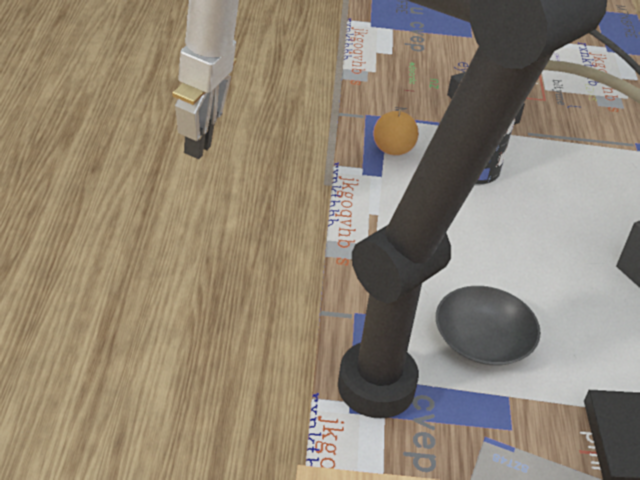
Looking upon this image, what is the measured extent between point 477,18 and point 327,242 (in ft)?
1.786

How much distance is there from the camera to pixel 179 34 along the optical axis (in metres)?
2.883

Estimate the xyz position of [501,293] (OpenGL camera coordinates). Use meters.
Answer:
(0.205, -0.060, -1.043)

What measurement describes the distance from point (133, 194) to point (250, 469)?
2.785ft

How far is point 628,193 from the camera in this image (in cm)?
123.5

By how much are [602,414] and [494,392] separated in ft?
0.359

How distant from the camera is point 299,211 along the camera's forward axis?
231.3cm

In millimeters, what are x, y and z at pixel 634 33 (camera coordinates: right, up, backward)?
(529, 348, -1558)

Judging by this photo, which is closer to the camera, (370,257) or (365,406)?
(370,257)

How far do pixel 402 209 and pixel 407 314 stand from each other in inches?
5.04

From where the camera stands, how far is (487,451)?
0.817 meters

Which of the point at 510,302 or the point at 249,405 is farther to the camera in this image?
the point at 249,405

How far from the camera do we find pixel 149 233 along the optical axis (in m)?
2.211

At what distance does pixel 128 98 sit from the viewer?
8.564ft

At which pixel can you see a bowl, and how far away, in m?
(487,325), 1.032 m

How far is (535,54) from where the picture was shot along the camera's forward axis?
582mm

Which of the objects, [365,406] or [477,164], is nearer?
[477,164]

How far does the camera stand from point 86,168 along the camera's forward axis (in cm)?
237.0
